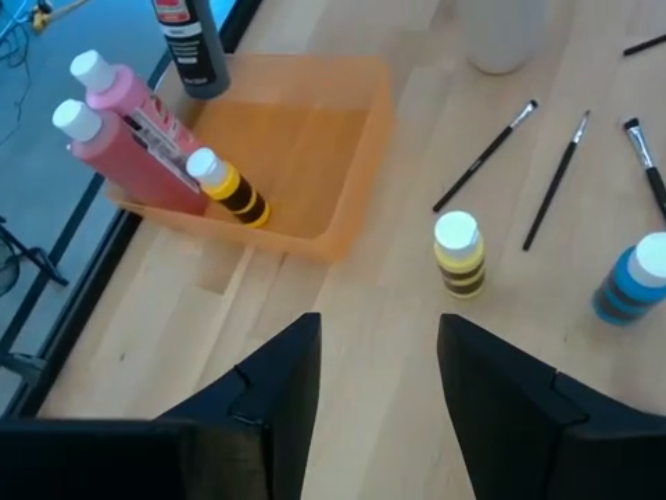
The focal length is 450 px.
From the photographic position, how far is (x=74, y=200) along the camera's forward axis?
187.4 cm

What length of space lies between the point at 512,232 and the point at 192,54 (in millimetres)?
335

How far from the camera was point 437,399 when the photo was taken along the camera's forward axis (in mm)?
342

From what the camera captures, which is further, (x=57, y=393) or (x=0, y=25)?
(x=0, y=25)

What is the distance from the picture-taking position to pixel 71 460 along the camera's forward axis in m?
0.036

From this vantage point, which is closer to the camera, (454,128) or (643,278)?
(643,278)

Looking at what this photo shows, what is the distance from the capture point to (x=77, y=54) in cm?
228.7

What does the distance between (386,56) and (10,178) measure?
7.257ft

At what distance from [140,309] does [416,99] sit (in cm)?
35.5

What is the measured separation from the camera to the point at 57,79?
88.64 inches

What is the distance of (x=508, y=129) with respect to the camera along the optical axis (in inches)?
15.93

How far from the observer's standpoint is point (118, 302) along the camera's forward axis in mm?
476

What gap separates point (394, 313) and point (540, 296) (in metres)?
0.115

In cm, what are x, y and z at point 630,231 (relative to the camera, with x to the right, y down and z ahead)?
(23.1, -1.5, 34.3)

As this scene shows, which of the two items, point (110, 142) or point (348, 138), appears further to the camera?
point (348, 138)

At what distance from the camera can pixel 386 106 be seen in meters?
0.404

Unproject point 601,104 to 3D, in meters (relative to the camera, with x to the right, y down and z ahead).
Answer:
(0.236, -0.127, 0.389)

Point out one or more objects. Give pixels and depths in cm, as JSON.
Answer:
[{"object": "blue bottle", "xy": [643, 274], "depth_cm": 24.5}, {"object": "yellow bottle", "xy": [459, 253], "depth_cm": 28.5}]
